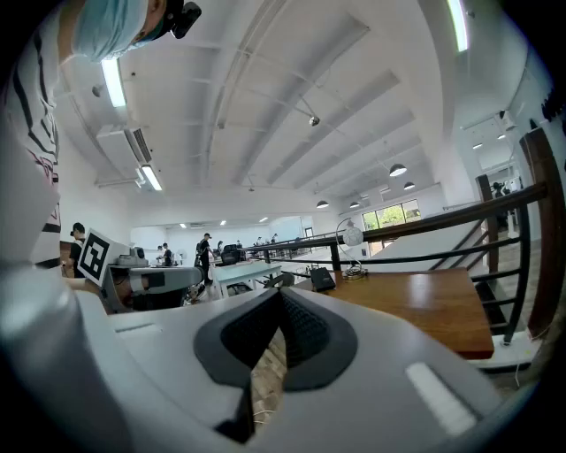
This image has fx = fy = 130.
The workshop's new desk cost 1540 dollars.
I need to know: is pixel (269, 103) over 3 feet from the camera?
Answer: Yes.
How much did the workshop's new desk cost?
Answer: 1540 dollars
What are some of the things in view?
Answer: There are people, a wooden tabletop, a dark railing, a white fan-like object, ceiling lights and a black-and-white square marker.
Does pixel (186, 172) appear closer to the camera than the point at pixel (321, 280) in this picture?
Answer: No.
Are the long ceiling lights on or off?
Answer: The long ceiling lights are on.
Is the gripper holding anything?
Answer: No, nothing can be seen held between its dark fingers.
What's the distance to pixel (386, 122) from the camera position? Don't use digits.
Answer: Nine feet.
